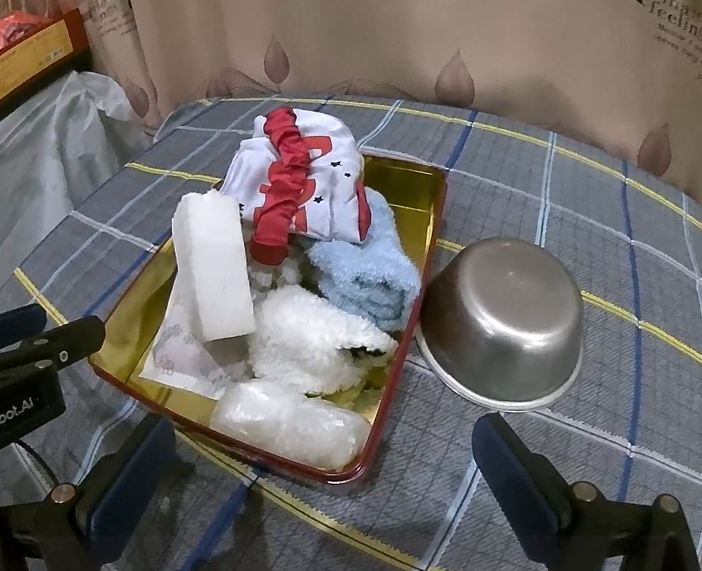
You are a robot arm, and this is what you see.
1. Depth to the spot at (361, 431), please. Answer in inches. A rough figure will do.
~6 inches
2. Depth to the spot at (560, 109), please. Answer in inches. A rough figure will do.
~14 inches
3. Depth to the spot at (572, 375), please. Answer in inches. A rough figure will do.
~8 inches
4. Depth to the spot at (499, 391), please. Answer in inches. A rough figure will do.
~8 inches
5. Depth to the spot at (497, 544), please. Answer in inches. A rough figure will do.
~5 inches
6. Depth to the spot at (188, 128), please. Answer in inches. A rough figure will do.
~19 inches
